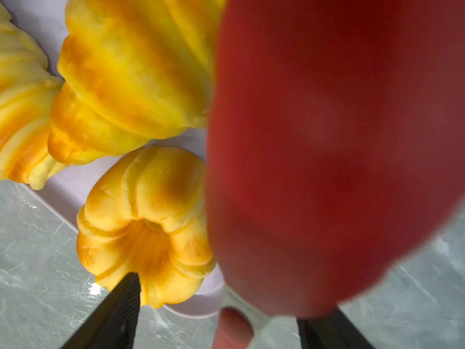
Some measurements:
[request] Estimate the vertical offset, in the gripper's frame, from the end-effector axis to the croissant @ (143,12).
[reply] Up: 91mm.
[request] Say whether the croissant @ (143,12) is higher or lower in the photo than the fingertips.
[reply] Higher.
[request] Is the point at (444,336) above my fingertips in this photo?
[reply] No.
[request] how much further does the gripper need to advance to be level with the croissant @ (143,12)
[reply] Roughly 48mm.
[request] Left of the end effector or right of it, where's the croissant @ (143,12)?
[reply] Left.
